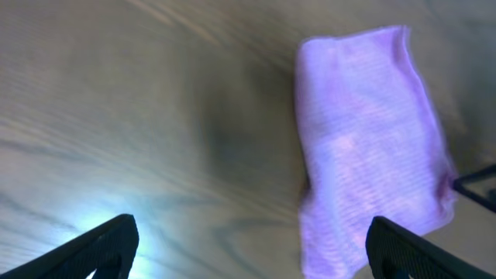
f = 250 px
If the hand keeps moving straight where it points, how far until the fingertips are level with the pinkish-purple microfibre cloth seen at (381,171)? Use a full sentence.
The remaining forward travel before the fingers are even with the pinkish-purple microfibre cloth is 230 mm.
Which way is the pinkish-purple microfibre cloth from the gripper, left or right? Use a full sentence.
With respect to the fingers, the pinkish-purple microfibre cloth is located on the right.
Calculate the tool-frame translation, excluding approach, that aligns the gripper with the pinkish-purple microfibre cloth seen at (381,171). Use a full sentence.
To line the gripper up with the pinkish-purple microfibre cloth seen at (381,171) in its own frame, it should move 188 mm right and 126 mm down.
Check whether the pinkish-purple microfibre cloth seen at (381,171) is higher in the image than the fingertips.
Yes.
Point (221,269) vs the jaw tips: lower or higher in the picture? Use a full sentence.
In the picture, point (221,269) appears lower than the jaw tips.
